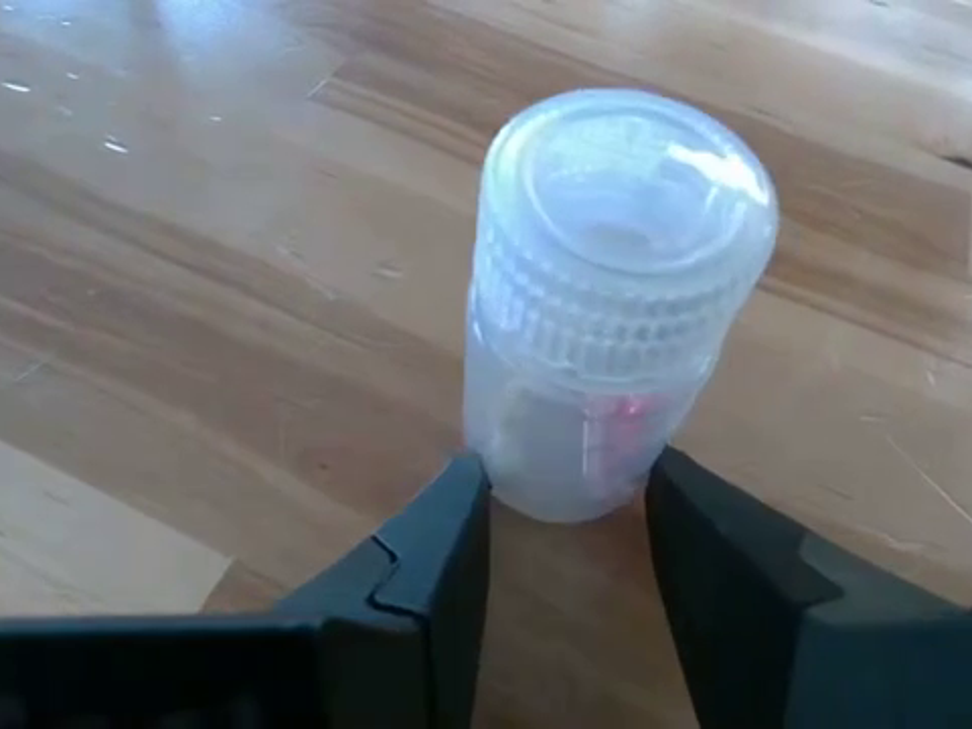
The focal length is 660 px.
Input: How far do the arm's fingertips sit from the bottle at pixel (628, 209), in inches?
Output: The fingertips are 2.0 in from the bottle at pixel (628, 209).
